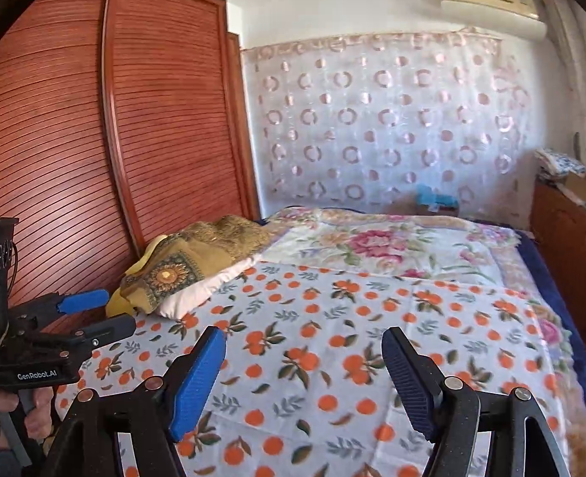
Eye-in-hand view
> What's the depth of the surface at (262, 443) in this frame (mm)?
202 millimetres.
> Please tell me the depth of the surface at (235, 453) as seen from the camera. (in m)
0.192 metres.
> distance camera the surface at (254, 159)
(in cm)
234.9 centimetres.
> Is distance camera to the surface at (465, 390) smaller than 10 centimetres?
Yes.
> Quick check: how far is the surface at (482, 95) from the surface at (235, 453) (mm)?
2257 millimetres.
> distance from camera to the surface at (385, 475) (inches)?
6.0 inches.
